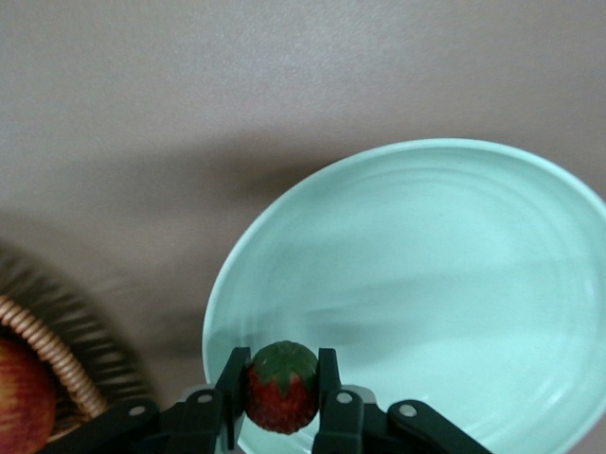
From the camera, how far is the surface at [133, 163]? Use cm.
~16.2 cm

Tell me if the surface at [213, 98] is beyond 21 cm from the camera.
No

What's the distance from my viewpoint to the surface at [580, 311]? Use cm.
~17.6 cm

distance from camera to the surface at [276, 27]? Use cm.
~14.7 cm

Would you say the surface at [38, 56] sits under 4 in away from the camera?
No

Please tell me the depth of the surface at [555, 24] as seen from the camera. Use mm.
~148 mm

